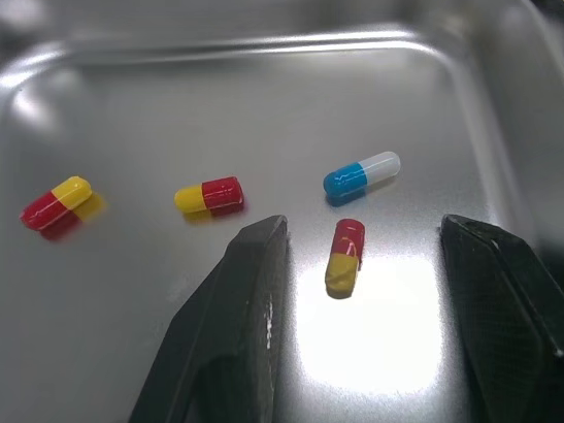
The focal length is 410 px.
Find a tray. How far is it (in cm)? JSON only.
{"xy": [157, 75], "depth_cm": 14.8}
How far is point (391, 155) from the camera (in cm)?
11.5
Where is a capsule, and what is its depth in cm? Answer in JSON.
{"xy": [354, 177], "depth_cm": 10.9}
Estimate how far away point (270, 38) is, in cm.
15.2
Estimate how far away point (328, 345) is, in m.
0.093
